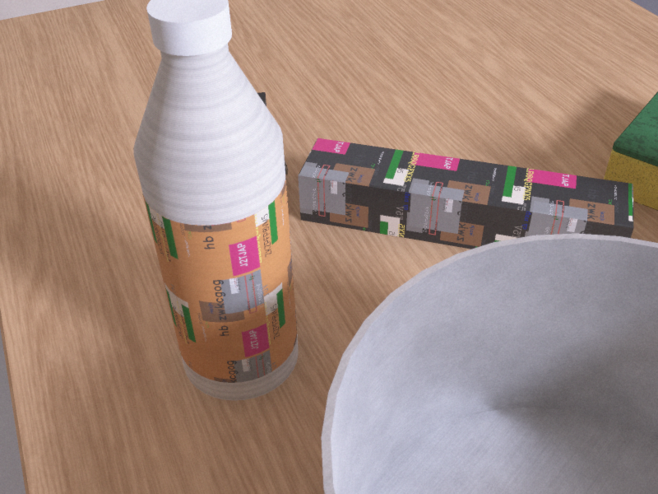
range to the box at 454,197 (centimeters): 45
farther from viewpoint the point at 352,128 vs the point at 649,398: point at 352,128
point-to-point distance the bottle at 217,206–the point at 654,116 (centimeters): 34
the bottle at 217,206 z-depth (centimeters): 30
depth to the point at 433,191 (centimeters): 46
